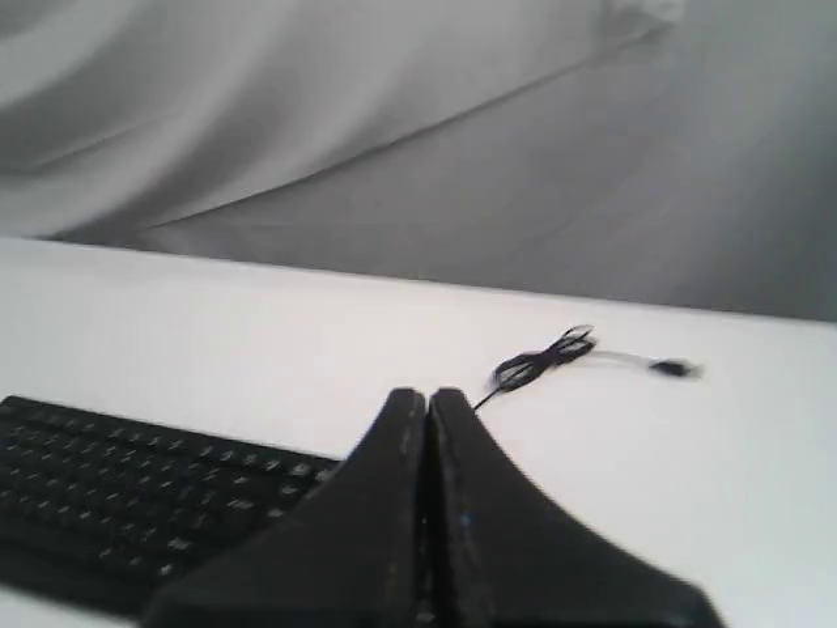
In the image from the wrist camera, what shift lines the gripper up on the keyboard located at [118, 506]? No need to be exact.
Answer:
208 mm to the left and 229 mm down
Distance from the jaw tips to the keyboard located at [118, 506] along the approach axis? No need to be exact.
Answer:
~275 mm
